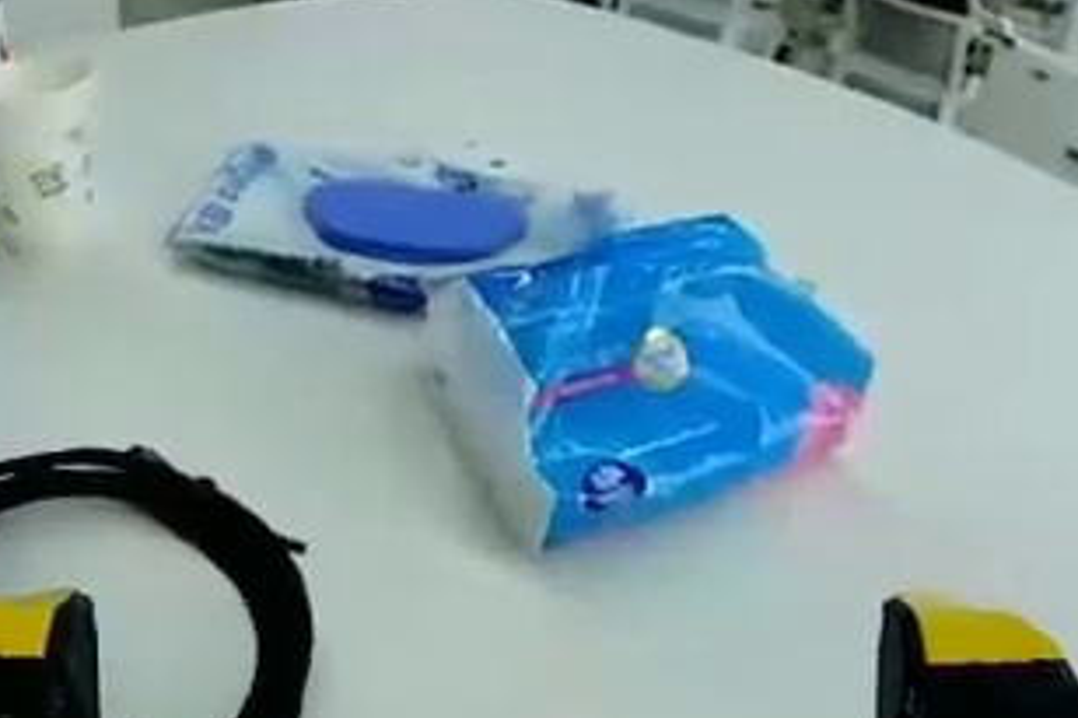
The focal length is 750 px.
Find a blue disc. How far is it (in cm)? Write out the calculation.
Position in the image: (362, 215)
Edges: (304, 207), (519, 238)
Size in pixels = √((519 − 304)² + (238 − 207)²) = 217 px
True size ≈ 10.7 cm
Depth = focal length × true size ÷ size in pixels = 750 × 10.7 ÷ 217 = 37.0 cm
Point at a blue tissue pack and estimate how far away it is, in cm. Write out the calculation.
Position in the image: (642, 373)
Edges: (611, 235), (694, 503)
Size in pixels = √((694 − 611)² + (503 − 235)²) = 281 px
True size ≈ 9.1 cm
Depth = focal length × true size ÷ size in pixels = 750 × 9.1 ÷ 281 = 24.3 cm
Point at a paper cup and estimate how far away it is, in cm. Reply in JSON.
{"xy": [29, 110], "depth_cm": 29.1}
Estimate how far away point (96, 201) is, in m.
0.384
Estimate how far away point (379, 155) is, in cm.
46.9
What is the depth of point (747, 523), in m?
0.233
